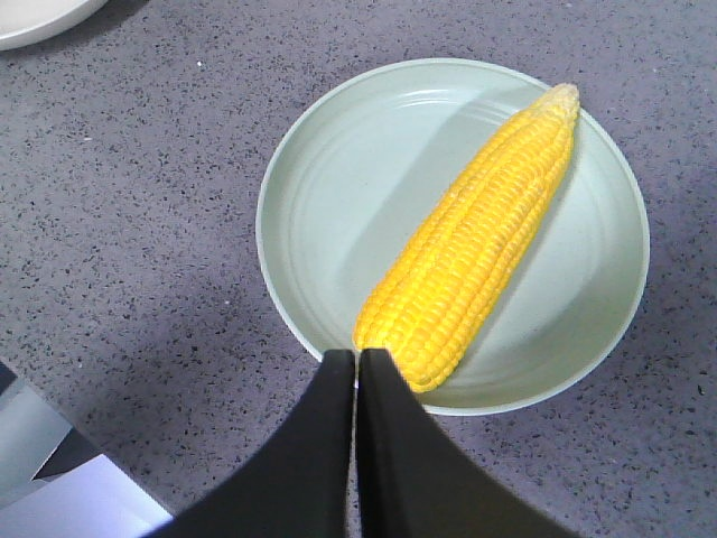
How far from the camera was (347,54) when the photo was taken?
13.99 inches

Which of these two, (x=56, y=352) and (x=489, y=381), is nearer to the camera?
(x=489, y=381)

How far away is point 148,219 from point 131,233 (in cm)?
1.2

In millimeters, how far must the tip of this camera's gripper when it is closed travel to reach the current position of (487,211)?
157

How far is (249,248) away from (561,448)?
0.189 meters

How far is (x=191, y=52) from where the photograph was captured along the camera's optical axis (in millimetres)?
357

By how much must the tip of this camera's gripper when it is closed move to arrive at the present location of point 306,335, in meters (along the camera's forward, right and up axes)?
(0.140, -0.025, -0.011)

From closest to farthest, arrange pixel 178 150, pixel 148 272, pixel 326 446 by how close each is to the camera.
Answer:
pixel 326 446 < pixel 148 272 < pixel 178 150

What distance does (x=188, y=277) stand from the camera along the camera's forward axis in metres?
0.300

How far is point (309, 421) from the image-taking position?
0.085m

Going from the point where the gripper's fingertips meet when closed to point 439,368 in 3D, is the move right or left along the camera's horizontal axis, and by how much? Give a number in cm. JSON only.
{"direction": "right", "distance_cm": 3.5}

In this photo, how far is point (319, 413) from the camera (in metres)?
0.088

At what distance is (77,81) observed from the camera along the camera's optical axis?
349mm

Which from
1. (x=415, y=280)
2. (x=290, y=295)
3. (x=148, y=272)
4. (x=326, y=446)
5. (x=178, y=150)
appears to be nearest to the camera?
(x=326, y=446)

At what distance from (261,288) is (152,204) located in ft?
0.271

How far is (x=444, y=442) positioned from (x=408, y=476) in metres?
0.012

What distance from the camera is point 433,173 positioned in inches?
12.42

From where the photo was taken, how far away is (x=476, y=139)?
12.66 inches

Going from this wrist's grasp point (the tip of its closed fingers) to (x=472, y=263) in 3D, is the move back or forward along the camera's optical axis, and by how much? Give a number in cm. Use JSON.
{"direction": "forward", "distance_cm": 12.9}

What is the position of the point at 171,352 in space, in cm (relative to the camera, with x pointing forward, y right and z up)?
(28.5, -9.7, -5.3)

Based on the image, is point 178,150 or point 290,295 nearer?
point 290,295

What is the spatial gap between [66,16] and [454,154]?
0.817 ft

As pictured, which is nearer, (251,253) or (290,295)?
(290,295)

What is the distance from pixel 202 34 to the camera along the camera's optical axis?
36.2cm

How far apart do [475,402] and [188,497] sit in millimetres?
141

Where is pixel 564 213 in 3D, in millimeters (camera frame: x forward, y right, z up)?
(304, 112, 19)

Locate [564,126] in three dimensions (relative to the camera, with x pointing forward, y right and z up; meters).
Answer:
(0.281, 0.103, 0.062)
